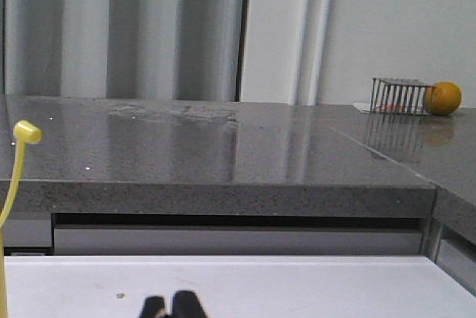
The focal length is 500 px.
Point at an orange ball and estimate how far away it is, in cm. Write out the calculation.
Pixel: (444, 99)
Edges: (426, 98), (462, 98)
Size in the image = 462 - 426 = 36 px
Physical size ≈ 7.1 cm
Depth = focal length * physical size / size in the image = 500 * 7.1 / 36 = 98.6 cm
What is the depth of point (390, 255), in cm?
63.1
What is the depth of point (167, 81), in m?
1.16
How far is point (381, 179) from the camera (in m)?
0.62
